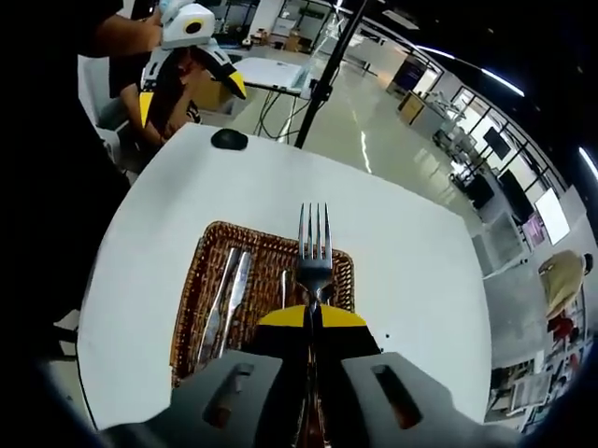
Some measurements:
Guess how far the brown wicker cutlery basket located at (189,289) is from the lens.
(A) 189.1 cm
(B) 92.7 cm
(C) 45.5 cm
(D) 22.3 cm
(D)
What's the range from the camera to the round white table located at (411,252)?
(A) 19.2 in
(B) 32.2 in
(A)
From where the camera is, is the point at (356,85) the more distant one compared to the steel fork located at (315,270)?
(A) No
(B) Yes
(B)
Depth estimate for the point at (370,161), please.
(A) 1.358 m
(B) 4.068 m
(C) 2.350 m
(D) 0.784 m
(C)
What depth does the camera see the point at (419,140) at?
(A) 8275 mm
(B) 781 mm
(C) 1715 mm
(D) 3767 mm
(D)
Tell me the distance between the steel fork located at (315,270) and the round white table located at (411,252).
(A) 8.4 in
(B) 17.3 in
(B)
